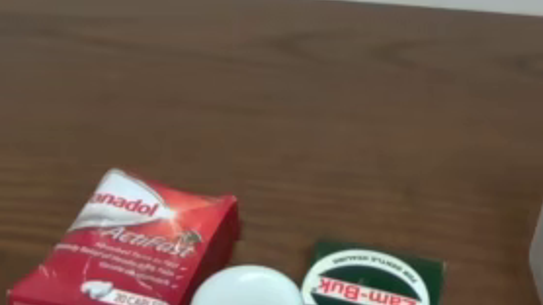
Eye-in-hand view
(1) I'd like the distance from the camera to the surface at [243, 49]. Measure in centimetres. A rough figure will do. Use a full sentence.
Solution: The range from the camera to the surface at [243, 49] is 52 cm.
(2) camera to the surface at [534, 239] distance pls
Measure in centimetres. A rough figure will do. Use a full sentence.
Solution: Looking through the camera, the surface at [534, 239] is about 32 cm away.
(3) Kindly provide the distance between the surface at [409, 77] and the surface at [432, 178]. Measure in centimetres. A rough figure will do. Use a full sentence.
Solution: The direct distance between the surface at [409, 77] and the surface at [432, 178] works out to 13 cm.
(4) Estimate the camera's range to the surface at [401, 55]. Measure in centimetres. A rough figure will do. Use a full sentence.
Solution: The surface at [401, 55] has a depth from the camera of 52 cm.
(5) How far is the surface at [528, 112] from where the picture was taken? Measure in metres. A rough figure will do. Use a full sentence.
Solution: The estimated depth of the surface at [528, 112] from the camera is 0.45 m.
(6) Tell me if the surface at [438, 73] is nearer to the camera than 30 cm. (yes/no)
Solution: No.
